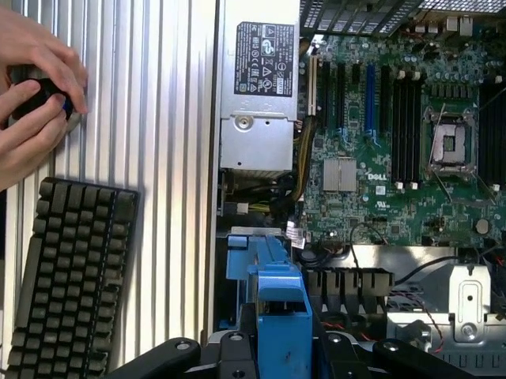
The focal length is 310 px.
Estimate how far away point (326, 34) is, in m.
0.42
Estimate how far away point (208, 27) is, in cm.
43.2
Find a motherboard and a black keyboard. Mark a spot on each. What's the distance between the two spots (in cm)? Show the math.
Motherboard: pixel (403, 165), depth: about 41.4 cm
Black keyboard: pixel (83, 224), depth: about 38.8 cm
Gap in the image plane: about 42.2 cm
Depth gap = 41.4 - 38.8 = 2.6 cm
Total distance = sqrt(gap in the image plane^2 + depth gap^2) = sqrt(42.2^2 + 2.6^2) = 42.3 cm
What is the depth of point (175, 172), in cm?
43.0
